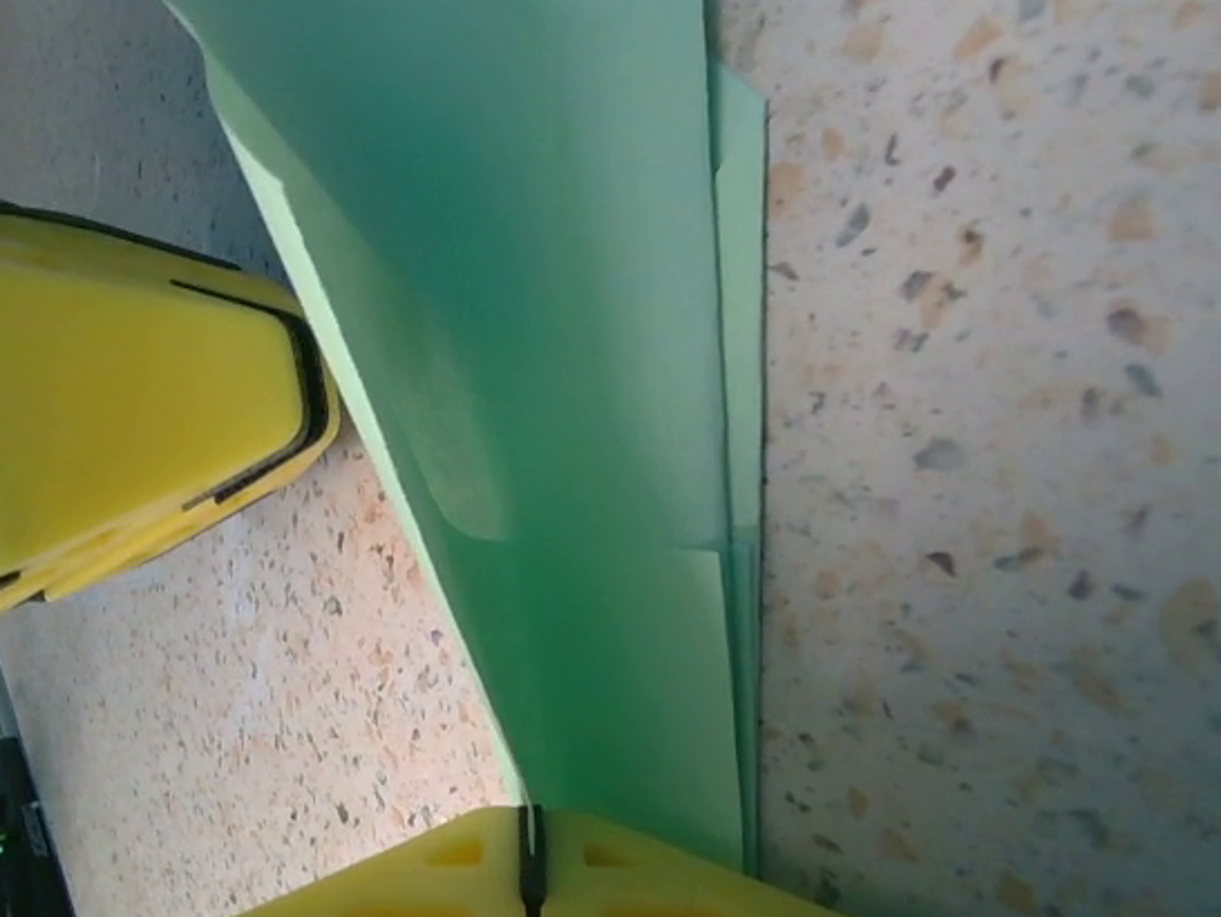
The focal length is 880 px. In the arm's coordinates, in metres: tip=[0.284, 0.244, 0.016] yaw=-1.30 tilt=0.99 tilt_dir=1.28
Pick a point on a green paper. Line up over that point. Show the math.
Green paper: at (477, 164)
Going straight down, the gripper lands at: (606, 833)
Gap right in the picture: about -0.002 m
Gap up in the picture: about 0.073 m
Picture right, in the arm's axes = (cos(yaw), sin(yaw)) = (cos(-1.30), sin(-1.30)) = (0.267, -0.964)
Picture up, in the arm's axes = (-sin(yaw), cos(yaw)) = (0.964, 0.267)
Move = gap right * picture right + gap up * picture up = -0.002 * (0.267, -0.964) + 0.073 * (0.964, 0.267) = (0.070, 0.021) m
New position = tip + move = (0.284, 0.244) + (0.070, 0.021) = (0.354, 0.265) m
Length of the move = sqrt(0.070^2 + 0.021^2) = 0.073 m
Lined up already (within 0.02 m)? 0.073 >= 0.02, so no
